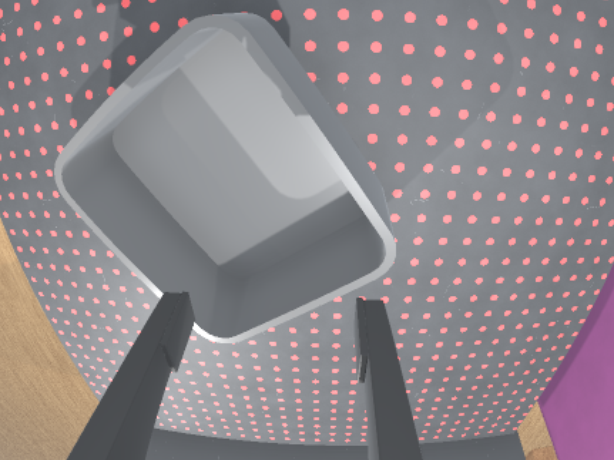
1. How far away does the bin located at <230, 181> sit from the point where this was shot? I need it in inches. Answer in JSON.
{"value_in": 13.4}
2. What's the z-distance of the surface at <127, 257> from the camera? I need it in inches. Answer in JSON.
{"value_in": 11.4}
3. Need the farther of the surface at <80, 412> and the surface at <49, 23> from the camera. Answer in JSON.
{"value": "surface at <80, 412>"}
4. Checking: how far is the surface at <49, 23> from the surface at <428, 446>? I need it in inches. Answer in JSON.
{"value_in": 31.2}
5. depth of the surface at <268, 91>
I need it in inches. Answer in JSON.
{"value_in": 11.7}
6. Depth estimate for the surface at <428, 446>, please. I need it in inches. Answer in JSON.
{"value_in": 23.1}
7. For this image, determine the depth of the surface at <257, 74>. I need it in inches. Answer in JSON.
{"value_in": 11.4}
8. Depth of the surface at <13, 339> from the viewer? I need it in inches. Answer in JSON.
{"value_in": 68.1}
